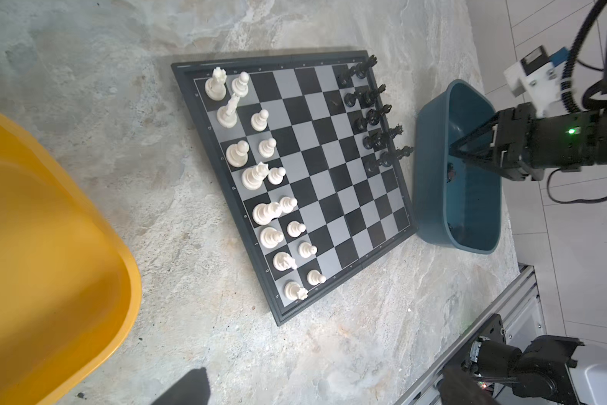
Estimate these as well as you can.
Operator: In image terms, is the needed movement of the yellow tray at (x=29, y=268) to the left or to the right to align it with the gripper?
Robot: right
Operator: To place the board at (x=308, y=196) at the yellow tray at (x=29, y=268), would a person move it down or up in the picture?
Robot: down
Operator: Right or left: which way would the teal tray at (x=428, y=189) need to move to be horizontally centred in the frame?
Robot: left
